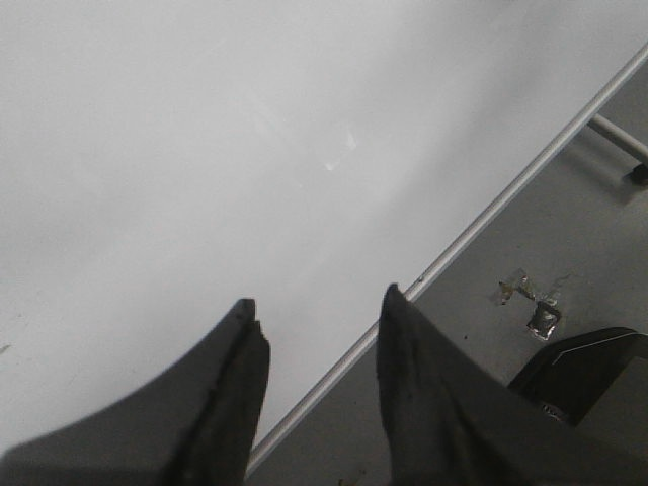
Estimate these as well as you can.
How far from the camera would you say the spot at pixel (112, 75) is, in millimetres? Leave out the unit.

245

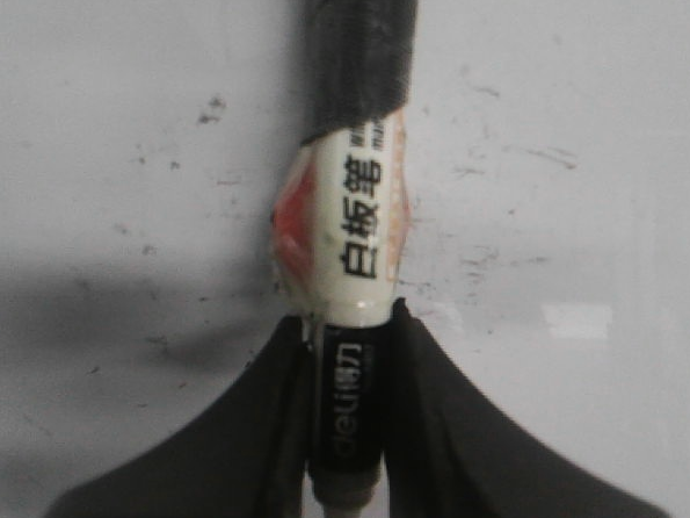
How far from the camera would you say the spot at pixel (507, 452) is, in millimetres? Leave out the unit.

73

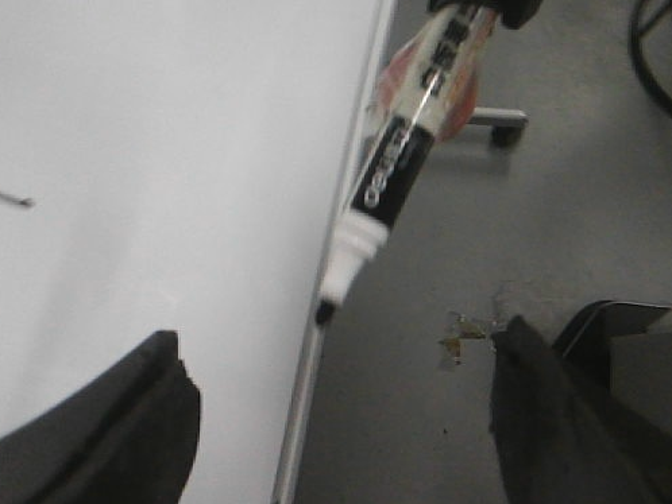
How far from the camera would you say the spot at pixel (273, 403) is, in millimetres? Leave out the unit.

424

